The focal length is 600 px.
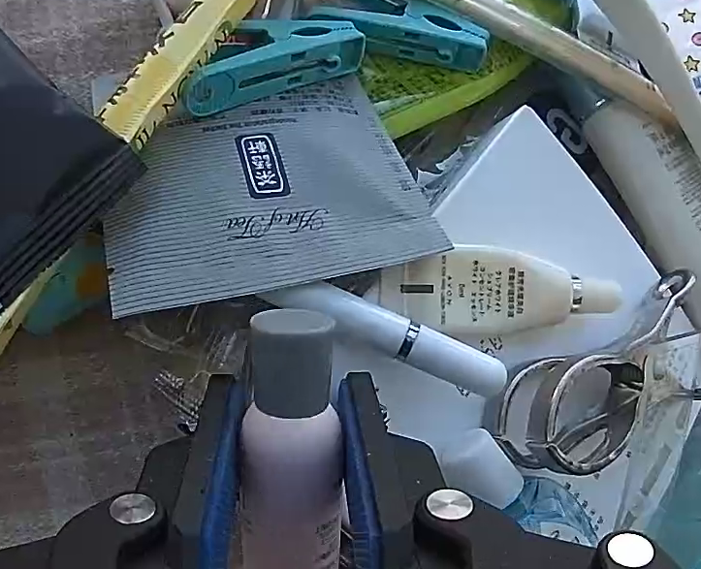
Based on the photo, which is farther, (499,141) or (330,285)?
(499,141)

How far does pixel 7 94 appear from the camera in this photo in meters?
0.109

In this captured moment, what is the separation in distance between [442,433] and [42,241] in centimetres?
9.9

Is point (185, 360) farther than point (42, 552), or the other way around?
point (185, 360)

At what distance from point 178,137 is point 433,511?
0.099 meters

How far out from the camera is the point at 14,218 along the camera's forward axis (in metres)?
0.106

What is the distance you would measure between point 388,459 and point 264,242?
0.055m

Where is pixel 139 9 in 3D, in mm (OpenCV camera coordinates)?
(-64, -84, 160)

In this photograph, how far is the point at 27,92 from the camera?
110mm

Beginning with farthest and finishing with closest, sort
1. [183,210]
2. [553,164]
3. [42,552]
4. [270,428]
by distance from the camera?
[553,164], [183,210], [270,428], [42,552]

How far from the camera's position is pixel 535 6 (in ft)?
0.591

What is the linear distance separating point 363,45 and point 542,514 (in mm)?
132

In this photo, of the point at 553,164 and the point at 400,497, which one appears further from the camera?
the point at 553,164

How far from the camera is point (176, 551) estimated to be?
7.3 cm

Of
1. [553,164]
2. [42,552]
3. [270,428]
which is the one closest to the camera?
[42,552]

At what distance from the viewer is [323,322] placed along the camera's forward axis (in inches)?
4.20

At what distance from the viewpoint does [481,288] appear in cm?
14.2

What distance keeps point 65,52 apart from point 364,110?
0.090 meters

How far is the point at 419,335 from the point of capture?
0.127m

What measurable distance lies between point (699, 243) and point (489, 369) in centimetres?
10.5

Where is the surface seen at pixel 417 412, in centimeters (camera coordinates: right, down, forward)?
(1.6, 3.0, 13.7)

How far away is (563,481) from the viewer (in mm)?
151

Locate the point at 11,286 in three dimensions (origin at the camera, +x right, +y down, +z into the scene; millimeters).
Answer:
(-67, 1, 105)
